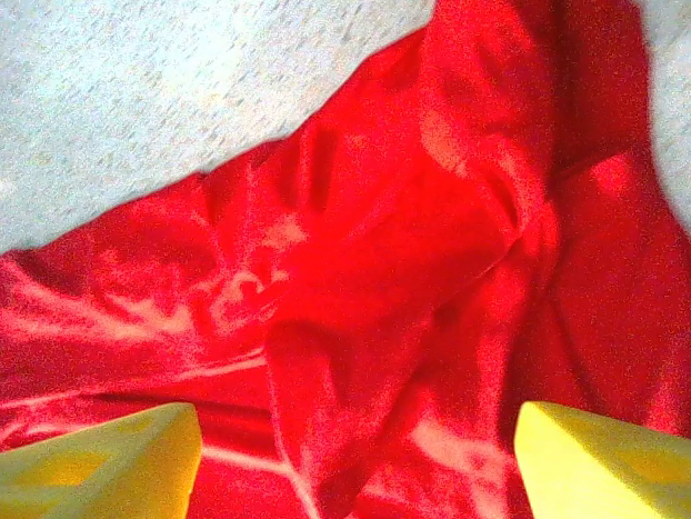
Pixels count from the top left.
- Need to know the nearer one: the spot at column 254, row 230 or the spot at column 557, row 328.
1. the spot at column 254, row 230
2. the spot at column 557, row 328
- 2.
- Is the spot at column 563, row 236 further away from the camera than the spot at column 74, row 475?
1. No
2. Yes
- 2.
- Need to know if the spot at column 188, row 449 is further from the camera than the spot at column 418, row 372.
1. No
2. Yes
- 1.
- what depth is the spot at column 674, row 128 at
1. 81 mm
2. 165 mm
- 2.
